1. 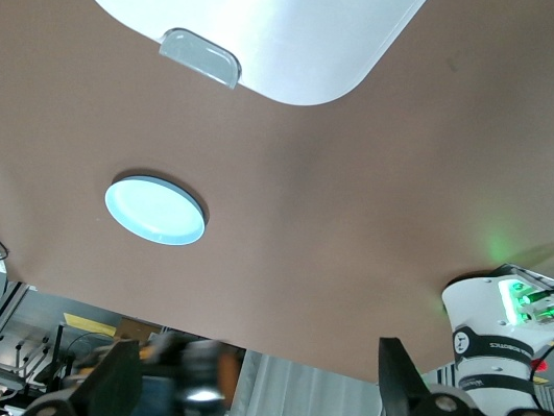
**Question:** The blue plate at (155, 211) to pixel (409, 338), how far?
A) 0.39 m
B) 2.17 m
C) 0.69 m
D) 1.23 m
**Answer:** C

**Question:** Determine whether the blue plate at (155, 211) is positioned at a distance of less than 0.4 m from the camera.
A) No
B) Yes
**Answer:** A

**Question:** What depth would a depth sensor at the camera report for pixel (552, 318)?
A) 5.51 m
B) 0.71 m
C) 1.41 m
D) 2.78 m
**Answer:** B

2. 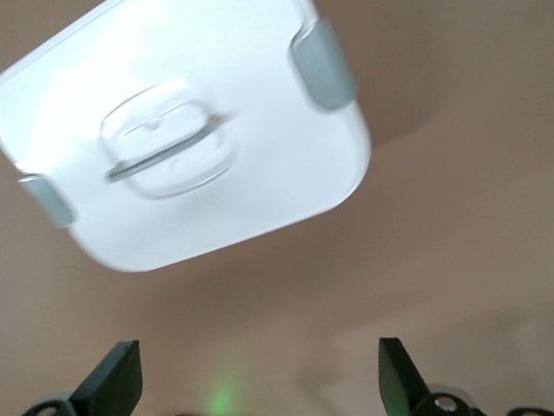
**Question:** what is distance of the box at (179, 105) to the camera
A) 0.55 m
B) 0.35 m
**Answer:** B

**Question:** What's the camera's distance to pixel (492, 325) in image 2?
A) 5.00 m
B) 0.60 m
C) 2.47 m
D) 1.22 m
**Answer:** B

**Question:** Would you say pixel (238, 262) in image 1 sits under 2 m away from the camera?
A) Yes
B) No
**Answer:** A

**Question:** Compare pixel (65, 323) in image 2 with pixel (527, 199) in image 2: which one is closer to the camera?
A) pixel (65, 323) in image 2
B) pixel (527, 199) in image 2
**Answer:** B

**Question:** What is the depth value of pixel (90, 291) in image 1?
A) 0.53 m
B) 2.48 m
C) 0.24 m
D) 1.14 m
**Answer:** D

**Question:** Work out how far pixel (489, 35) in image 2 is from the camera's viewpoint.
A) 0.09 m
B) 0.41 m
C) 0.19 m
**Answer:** B

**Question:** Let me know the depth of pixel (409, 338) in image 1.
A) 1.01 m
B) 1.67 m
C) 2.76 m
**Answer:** A

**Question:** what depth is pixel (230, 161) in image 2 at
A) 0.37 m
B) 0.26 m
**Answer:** A

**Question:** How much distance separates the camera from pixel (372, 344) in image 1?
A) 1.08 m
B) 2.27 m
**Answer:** A

